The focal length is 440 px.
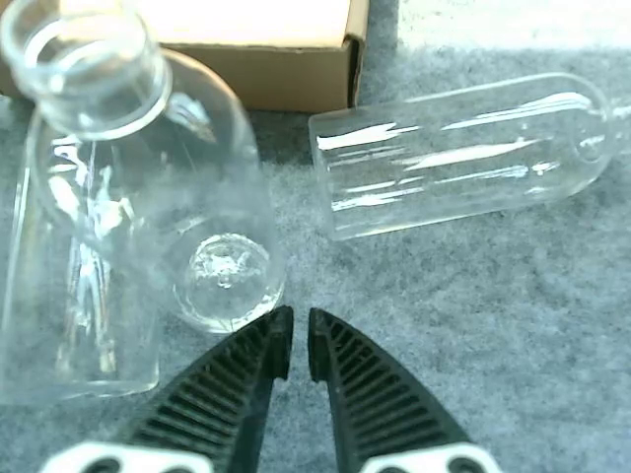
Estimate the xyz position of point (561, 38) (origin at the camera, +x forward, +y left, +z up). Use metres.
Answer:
(0.186, -0.098, 0.083)

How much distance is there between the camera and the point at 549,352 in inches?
5.79

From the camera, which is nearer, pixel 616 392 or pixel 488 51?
pixel 616 392

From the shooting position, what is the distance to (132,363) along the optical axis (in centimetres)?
15.3

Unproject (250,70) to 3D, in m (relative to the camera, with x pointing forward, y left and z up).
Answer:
(0.155, 0.026, 0.058)

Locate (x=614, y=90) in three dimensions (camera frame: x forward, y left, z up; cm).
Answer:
(17.7, -11.5, 5.9)

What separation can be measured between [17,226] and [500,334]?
0.601ft

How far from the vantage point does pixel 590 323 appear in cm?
14.9

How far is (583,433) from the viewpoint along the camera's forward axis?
0.139 meters

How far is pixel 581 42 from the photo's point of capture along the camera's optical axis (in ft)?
0.607

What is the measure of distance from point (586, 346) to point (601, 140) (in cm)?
7.9

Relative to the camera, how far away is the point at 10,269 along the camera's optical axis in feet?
0.546

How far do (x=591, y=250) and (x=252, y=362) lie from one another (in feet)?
0.409

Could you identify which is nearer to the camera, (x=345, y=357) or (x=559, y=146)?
(x=345, y=357)

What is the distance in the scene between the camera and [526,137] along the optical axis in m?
0.172

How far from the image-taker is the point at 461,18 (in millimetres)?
192

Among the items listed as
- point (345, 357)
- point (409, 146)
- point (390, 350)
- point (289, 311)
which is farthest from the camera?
point (409, 146)

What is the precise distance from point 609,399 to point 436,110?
0.387 feet

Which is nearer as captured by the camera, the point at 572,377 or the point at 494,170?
the point at 572,377

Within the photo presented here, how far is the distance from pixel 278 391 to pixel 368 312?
0.131 ft

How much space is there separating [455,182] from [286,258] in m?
0.069

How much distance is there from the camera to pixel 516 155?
0.558ft

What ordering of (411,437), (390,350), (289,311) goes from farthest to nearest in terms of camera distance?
(390,350) > (289,311) > (411,437)
